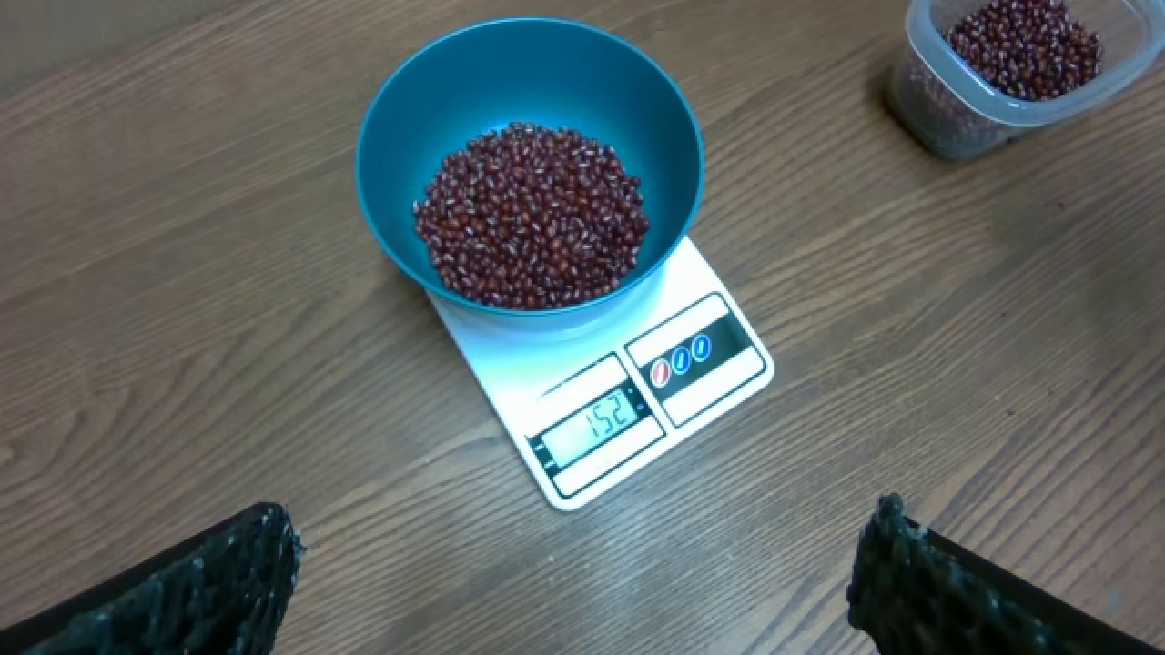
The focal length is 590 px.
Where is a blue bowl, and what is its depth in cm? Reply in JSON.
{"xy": [528, 70], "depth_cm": 33.3}
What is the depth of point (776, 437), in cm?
34.8
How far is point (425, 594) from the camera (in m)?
0.31
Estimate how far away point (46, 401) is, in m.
0.34
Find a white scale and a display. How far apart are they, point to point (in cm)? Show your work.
White scale: pixel (608, 379), depth ≈ 33.4 cm
Display: pixel (608, 415), depth ≈ 33.1 cm
Gap in the image plane ≈ 2.0 cm
Depth gap = 33.4 − 33.1 = 0.3 cm
Total distance = √(gap in the image plane² + depth gap²) = √(2.0² + 0.3²) = 2.0 cm
